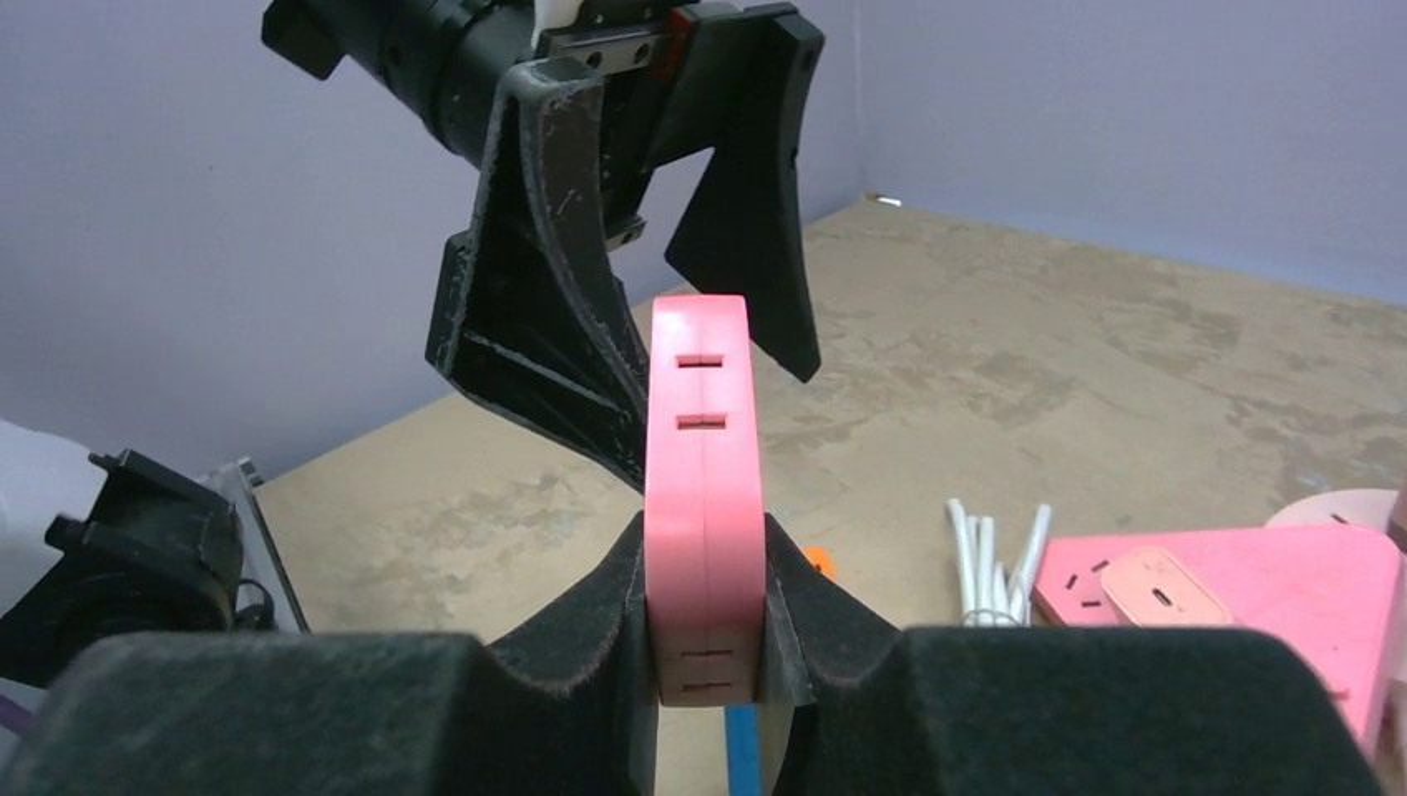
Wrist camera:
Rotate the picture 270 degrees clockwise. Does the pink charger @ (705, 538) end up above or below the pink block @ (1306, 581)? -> Below.
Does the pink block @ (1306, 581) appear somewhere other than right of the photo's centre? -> No.
